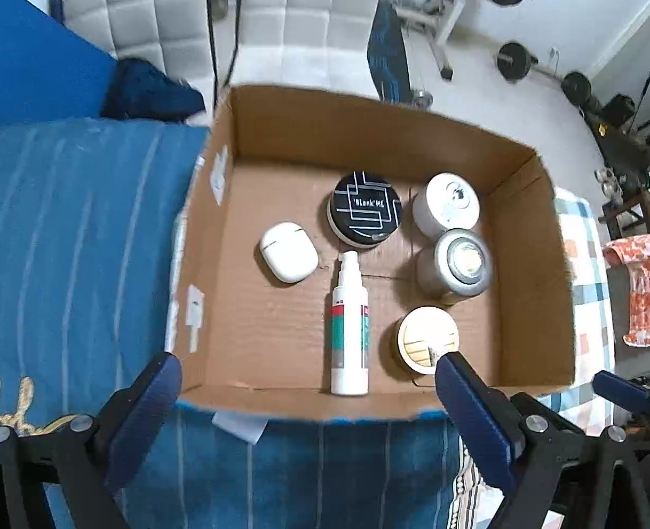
What's the distance to the point at <158, 349> from the camera position? Say it as you would aloud.
two hundred sixty-nine millimetres
Between the point at <585, 325> and the point at <102, 490>, what's the distance? Say it as you would aloud.
five hundred forty-four millimetres
Depth order question: does the point at <585, 325> come after the point at <390, 75> going away from the camera? Reply YES or NO.
NO
